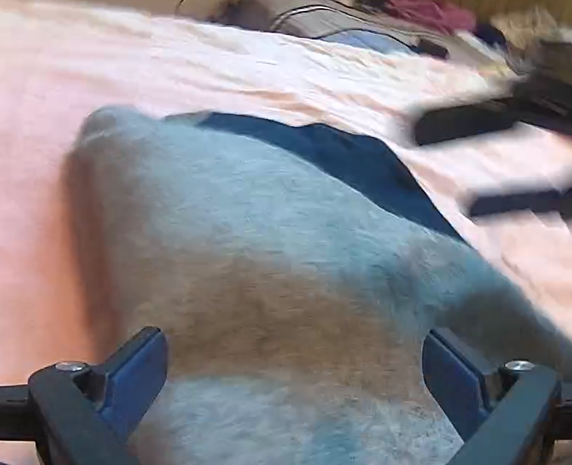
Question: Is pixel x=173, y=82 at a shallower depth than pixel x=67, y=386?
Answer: no

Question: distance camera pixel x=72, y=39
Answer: 48.1 cm

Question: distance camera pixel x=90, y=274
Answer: 23.4 cm

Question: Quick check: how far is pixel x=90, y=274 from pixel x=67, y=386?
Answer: 15.2 cm

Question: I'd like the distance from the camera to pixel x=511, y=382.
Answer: 9.6 cm

